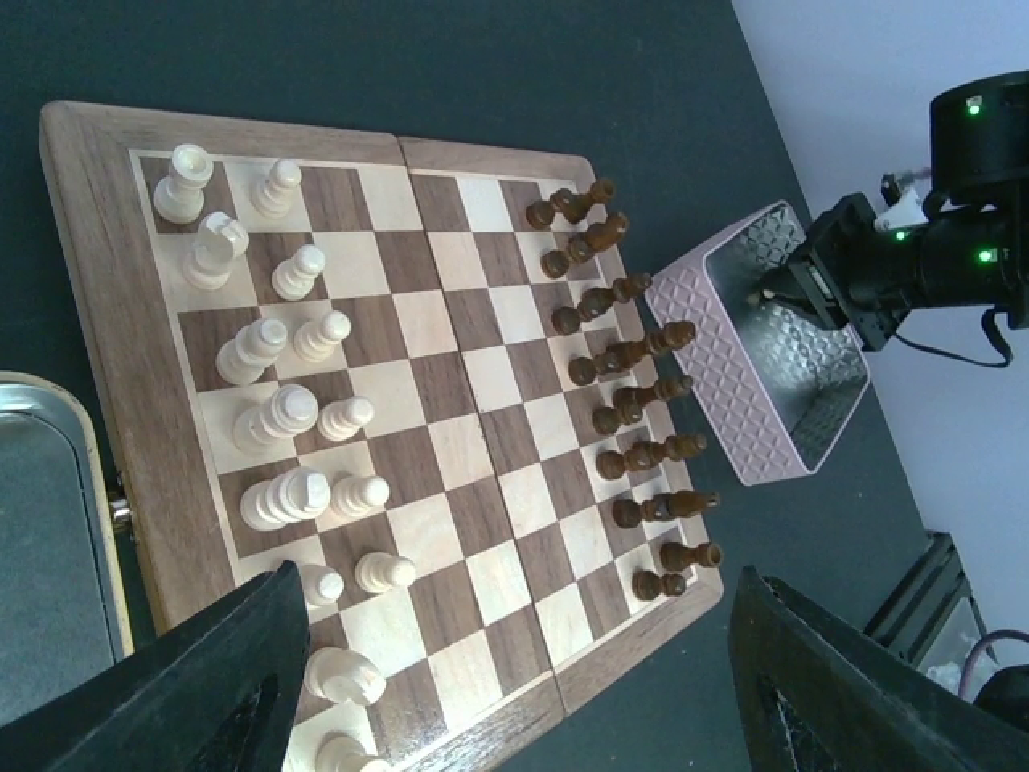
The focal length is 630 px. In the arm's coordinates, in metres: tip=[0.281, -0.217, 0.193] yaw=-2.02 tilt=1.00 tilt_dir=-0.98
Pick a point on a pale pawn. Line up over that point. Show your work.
Pale pawn: at (251, 353)
Going straight down, the gripper lands at: (231, 618)
Gap right in the picture ~ -0.016 m (measured in the arm's xy plane; from this camera angle, the point appears right of the landing spot)
Gap up in the picture ~ 0.083 m
Picture right, in the arm's axes = (cos(yaw), sin(yaw)) = (cos(-2.02), sin(-2.02)) = (-0.434, -0.901)
Picture up, in the arm's axes = (-sin(yaw), cos(yaw)) = (0.901, -0.434)
Move = gap right * picture right + gap up * picture up = -0.016 * (-0.434, -0.901) + 0.083 * (0.901, -0.434) = (0.082, -0.022) m
Target = tip + move = (0.281, -0.217) + (0.082, -0.022) = (0.363, -0.239) m
Distance to move = sqrt(0.082**2 + (-0.022)**2) = 0.085 m
Lined up to begin with (within 0.02 m)? 0.085 >= 0.02, so no
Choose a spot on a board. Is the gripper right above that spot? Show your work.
Board: at (520, 620)
Going straight down, the gripper lands at: (231, 618)
Gap right in the picture ~ 0.124 m
Gap up in the picture ~ 0.002 m
Picture right, in the arm's axes = (cos(yaw), sin(yaw)) = (cos(-2.02), sin(-2.02)) = (-0.434, -0.901)
Picture up, in the arm's axes = (-sin(yaw), cos(yaw)) = (0.901, -0.434)
Move = gap right * picture right + gap up * picture up = 0.124 * (-0.434, -0.901) + 0.002 * (0.901, -0.434) = (-0.052, -0.113) m
Target = tip + move = (0.281, -0.217) + (-0.052, -0.113) = (0.229, -0.330) m
Distance to move = sqrt((-0.052)**2 + (-0.113)**2) = 0.124 m
Lined up (within 0.02 m)? 0.124 >= 0.02, so no
